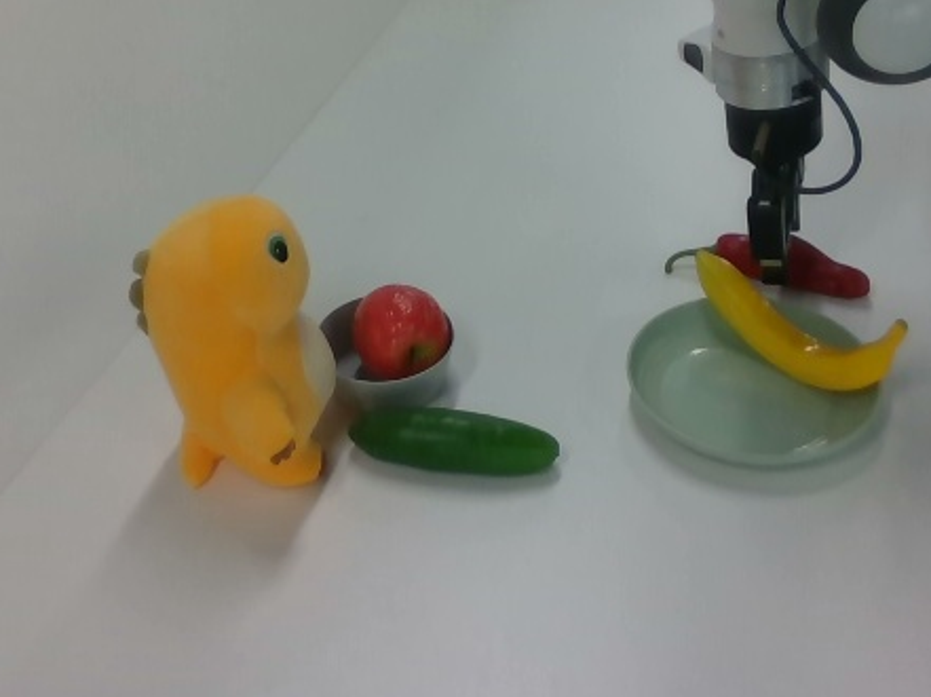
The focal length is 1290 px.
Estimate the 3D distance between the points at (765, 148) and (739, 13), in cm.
12.2
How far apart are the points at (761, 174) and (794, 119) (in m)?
0.06
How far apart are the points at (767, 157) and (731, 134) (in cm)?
3.6
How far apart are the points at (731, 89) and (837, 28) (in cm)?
14.3
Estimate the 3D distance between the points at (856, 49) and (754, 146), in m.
0.17
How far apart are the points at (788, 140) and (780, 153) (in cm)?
1.3
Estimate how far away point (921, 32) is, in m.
0.85
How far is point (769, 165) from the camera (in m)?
1.04
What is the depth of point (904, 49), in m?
0.85
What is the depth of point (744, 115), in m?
1.02
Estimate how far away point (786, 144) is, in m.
1.02
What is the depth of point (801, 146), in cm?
102.8
